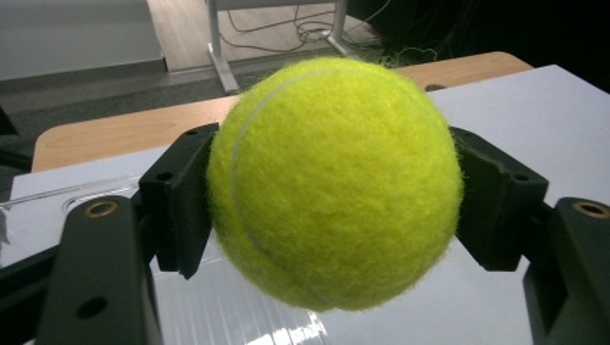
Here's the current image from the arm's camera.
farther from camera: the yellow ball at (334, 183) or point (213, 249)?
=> point (213, 249)
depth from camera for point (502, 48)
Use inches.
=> around 53.4in
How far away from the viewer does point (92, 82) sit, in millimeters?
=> around 1559mm
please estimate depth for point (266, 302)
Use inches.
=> around 9.1in
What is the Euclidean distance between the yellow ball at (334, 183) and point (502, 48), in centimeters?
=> around 164.2cm
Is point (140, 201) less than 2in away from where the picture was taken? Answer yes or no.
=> no
